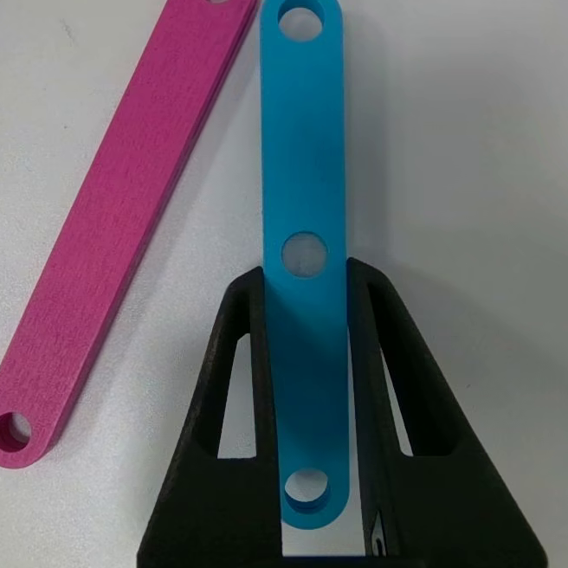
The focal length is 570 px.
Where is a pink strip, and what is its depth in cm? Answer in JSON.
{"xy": [201, 27], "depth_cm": 12.7}
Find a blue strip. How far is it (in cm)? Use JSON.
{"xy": [301, 64], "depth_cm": 12.1}
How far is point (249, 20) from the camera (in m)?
0.132
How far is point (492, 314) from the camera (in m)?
0.132
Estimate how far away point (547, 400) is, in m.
0.131
